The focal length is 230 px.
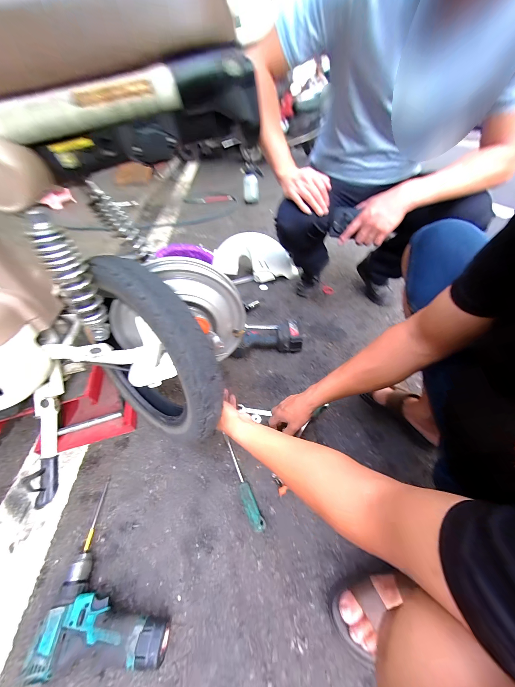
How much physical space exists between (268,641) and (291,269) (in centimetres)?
115.7

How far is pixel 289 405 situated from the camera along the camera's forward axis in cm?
51.1

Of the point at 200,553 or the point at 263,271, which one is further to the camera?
the point at 263,271

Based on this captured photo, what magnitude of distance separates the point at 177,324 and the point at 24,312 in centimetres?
29.8

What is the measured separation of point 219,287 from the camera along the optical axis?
0.45 meters

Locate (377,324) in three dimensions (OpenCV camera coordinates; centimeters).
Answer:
(46.3, -7.0, 86.8)

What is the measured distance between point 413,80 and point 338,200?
0.30 metres

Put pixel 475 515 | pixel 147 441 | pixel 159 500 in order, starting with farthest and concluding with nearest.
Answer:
pixel 147 441 > pixel 159 500 > pixel 475 515

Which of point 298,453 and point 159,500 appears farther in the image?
point 159,500

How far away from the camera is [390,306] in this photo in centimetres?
94.0

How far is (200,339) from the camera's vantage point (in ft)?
1.03

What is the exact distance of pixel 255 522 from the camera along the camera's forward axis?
18.19 inches

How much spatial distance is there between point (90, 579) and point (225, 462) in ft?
1.01

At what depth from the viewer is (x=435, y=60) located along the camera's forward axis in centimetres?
49.9

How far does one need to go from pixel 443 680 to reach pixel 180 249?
4.375 feet

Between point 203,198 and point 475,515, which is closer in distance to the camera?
point 475,515

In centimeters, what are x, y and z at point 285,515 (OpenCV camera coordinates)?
(6.1, 37.1, 48.5)

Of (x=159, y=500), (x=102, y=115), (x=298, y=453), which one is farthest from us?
(x=159, y=500)

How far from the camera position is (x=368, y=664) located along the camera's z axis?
0.35 m

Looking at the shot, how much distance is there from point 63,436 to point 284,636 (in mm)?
648

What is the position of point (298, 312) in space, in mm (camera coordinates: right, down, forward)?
(173, -129, 945)

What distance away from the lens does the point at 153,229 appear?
5.182 feet

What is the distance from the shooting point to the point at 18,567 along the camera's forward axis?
1.440 ft
